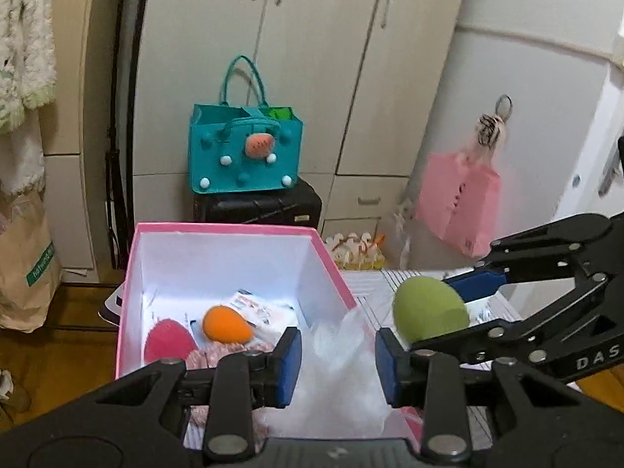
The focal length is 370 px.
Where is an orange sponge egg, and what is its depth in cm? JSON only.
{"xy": [223, 325], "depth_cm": 35.2}
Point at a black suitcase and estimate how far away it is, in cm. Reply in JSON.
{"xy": [298, 205], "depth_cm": 104.5}
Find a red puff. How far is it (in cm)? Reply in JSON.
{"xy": [170, 338], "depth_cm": 32.8}
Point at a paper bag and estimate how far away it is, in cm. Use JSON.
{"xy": [14, 273], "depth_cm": 72.3}
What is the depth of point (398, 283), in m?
0.580
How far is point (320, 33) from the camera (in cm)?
98.9
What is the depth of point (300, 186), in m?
1.102
